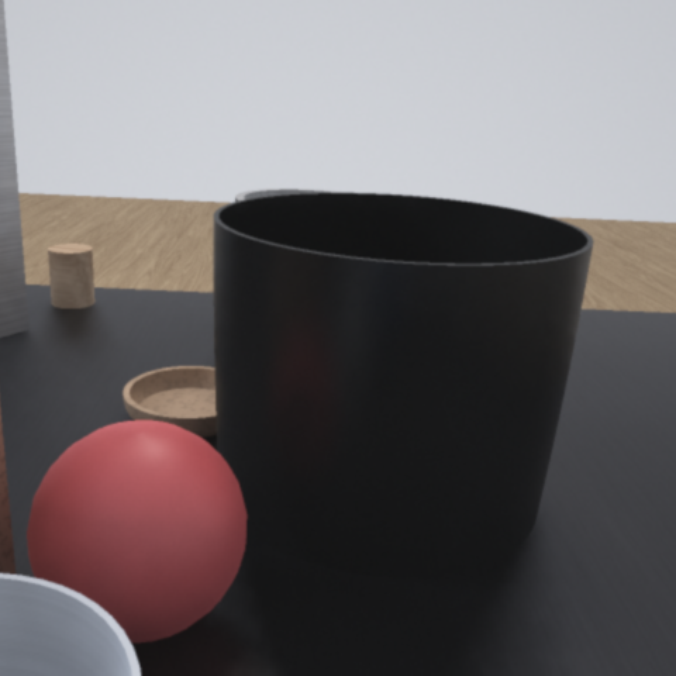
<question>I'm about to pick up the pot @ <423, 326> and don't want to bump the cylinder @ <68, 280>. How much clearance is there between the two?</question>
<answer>191 mm</answer>
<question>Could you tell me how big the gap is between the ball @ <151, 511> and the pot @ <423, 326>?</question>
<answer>19 mm</answer>
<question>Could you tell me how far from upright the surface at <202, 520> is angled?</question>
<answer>27 deg</answer>
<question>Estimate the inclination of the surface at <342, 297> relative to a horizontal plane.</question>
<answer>90 deg</answer>
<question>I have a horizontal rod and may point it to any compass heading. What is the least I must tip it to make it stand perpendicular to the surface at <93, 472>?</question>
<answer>55 deg</answer>
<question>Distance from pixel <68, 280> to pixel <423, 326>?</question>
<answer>307 mm</answer>
